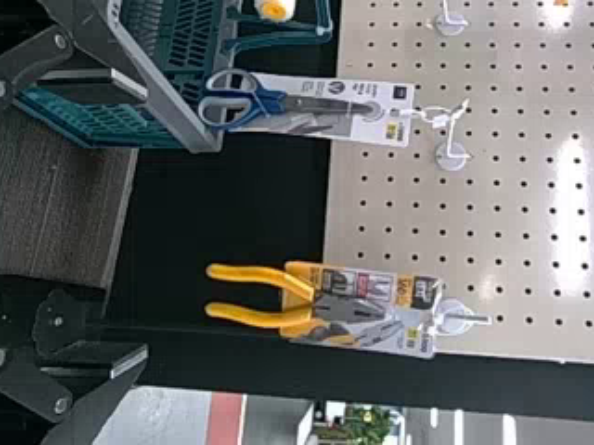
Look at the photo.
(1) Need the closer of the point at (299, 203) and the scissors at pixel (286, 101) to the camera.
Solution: Closer: the scissors at pixel (286, 101)
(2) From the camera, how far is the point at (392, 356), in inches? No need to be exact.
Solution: The point at (392, 356) sits about 17 in away.
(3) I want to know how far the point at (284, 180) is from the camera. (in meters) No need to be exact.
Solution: Looks like 0.50 m.
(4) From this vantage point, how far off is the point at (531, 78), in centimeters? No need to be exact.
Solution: It's about 44 cm away.
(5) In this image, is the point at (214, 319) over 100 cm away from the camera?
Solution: nope
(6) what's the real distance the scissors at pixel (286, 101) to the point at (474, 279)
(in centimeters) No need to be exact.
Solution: The distance is about 26 cm.
